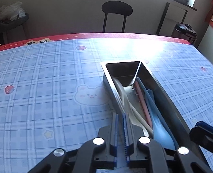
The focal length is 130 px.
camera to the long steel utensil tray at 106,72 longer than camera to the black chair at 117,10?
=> no
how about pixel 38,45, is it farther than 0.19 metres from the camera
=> yes
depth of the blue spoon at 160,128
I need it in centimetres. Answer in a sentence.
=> From where the picture was taken, the blue spoon at 160,128 is about 18.1 centimetres away.
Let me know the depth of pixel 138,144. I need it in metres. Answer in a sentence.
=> The camera sees pixel 138,144 at a depth of 0.073 metres.
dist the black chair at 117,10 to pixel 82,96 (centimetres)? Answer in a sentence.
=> From the black chair at 117,10 to pixel 82,96 it is 87.9 centimetres.
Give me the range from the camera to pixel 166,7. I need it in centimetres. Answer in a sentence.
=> The z-distance from the camera to pixel 166,7 is 106.6 centimetres.
